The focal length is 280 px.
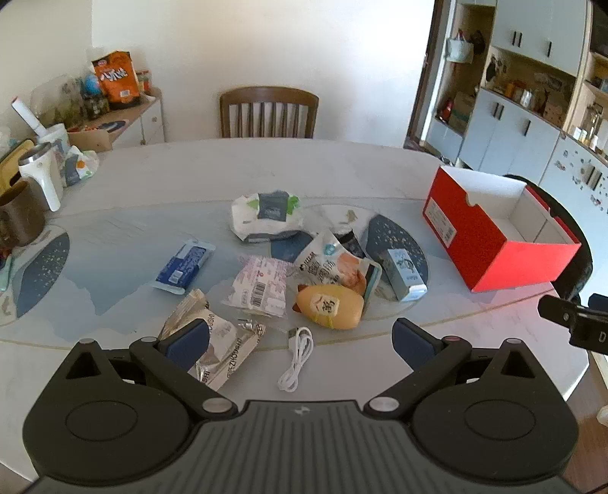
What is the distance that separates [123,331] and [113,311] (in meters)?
0.037

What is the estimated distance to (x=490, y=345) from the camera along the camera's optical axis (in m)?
0.316

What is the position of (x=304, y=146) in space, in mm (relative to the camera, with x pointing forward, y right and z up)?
(700, 9, 280)

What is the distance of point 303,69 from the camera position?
112.0 centimetres

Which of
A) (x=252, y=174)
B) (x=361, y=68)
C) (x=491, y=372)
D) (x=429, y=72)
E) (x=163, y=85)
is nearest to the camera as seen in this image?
(x=491, y=372)

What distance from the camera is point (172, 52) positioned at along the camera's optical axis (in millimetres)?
930

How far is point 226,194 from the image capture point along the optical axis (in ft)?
1.667

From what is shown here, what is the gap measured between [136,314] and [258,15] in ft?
4.114

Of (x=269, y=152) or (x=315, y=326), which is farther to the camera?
(x=269, y=152)

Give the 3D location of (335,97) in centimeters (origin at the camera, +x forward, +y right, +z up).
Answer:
(124.3, 16.5, 77.0)

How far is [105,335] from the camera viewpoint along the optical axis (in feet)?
0.903

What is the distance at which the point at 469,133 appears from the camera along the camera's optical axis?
2.236m

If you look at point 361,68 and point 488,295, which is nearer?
point 488,295

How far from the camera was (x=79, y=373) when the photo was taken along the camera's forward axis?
64mm

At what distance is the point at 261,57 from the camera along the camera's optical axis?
1047 mm

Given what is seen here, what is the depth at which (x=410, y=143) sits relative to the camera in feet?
9.692

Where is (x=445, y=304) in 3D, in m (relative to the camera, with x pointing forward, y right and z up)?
(0.366, 0.205, -0.072)

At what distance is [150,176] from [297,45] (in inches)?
37.96

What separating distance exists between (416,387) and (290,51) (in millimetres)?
1368

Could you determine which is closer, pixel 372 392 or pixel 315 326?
pixel 372 392

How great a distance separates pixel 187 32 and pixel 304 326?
1.285m

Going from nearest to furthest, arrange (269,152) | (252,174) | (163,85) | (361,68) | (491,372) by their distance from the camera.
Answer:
(491,372)
(252,174)
(269,152)
(163,85)
(361,68)

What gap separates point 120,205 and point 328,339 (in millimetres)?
445
